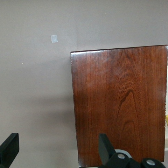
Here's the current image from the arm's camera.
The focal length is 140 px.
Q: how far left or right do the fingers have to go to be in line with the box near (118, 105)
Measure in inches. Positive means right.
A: 6.0
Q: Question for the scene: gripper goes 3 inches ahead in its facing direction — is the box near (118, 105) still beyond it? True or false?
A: True.
